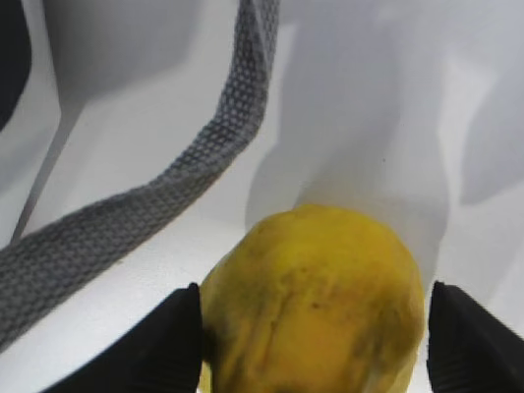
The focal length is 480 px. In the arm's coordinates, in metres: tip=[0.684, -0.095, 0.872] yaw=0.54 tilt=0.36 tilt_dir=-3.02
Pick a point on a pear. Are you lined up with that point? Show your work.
Pear: pixel (315, 335)
Spot straight below the gripper: (312, 319)
Gap right in the picture ≈ 0.005 m
Gap up in the picture ≈ 0.005 m (as if seen from straight overhead; perspective puts the point's pixel below the landing spot)
Picture right, in the arm's axes = (cos(yaw), sin(yaw)) = (cos(0.54), sin(0.54)) = (0.858, 0.514)
Picture up, in the arm's axes = (-sin(yaw), cos(yaw)) = (-0.514, 0.858)
Move = gap right × picture right + gap up × picture up = 0.005 × (0.858, 0.514) + 0.005 × (-0.514, 0.858) = (0.002, 0.007) m
Target = tip + move = (0.684, -0.095) + (0.002, 0.007) = (0.686, -0.088) m
Length of the move = √(0.002² + 0.007²) = 0.007 m
Lined up (within 0.02 m)? 0.007 < 0.02, so yes
